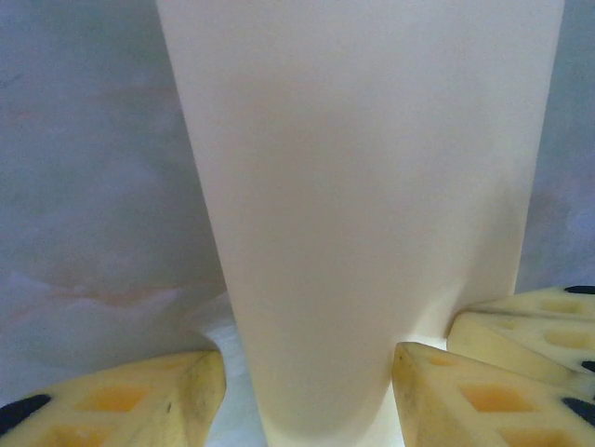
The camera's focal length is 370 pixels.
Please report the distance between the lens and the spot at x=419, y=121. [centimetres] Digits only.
8.3
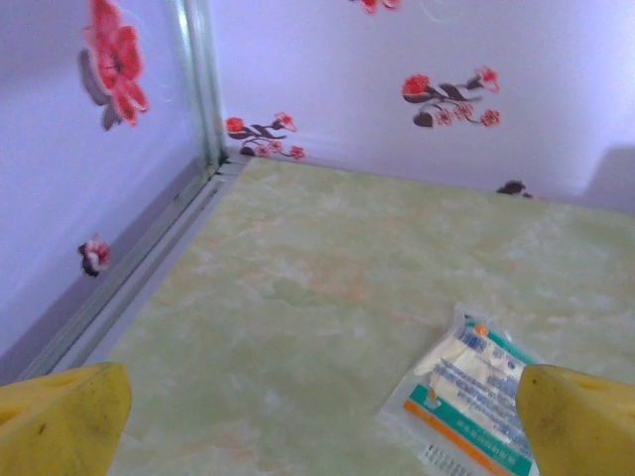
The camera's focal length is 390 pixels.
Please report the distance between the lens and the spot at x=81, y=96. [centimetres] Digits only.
33.5
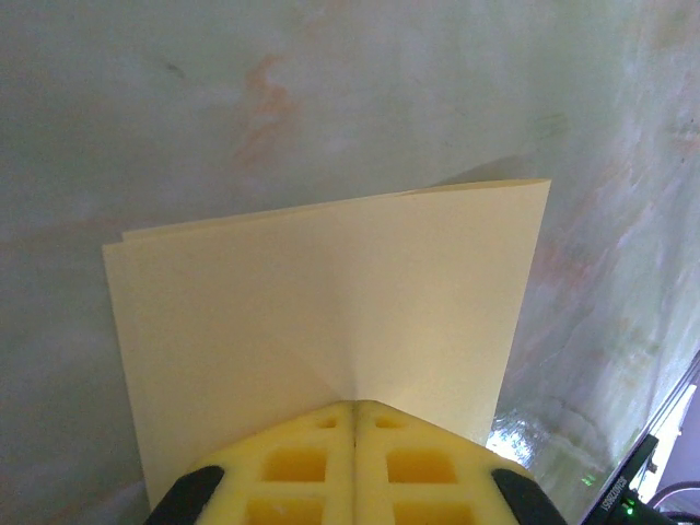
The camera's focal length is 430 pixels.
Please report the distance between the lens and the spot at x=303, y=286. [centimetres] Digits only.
7.3
